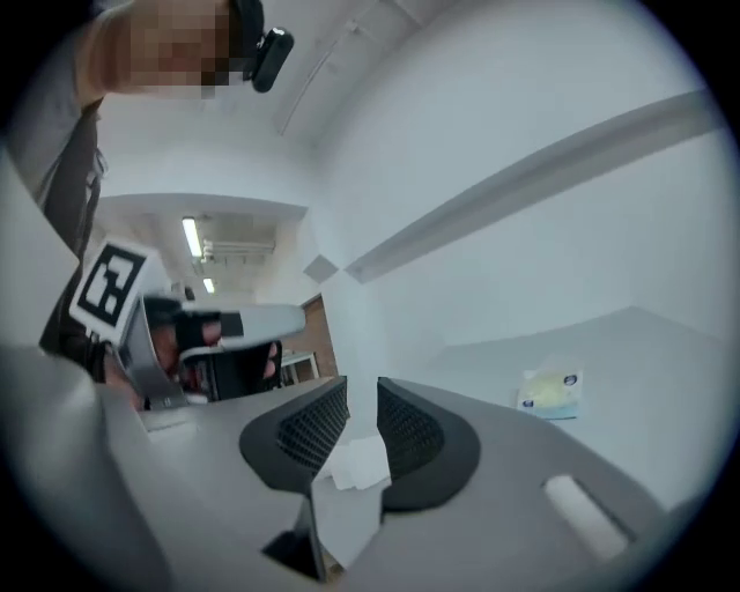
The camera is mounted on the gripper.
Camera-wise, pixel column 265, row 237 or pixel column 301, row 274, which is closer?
pixel column 301, row 274

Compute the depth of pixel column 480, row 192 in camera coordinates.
roughly 0.73 m

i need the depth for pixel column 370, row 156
roughly 1.12 m

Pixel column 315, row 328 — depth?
roughly 2.39 m

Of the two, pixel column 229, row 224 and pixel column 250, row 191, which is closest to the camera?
pixel column 250, row 191

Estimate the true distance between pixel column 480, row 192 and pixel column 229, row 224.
roughly 3.79 m

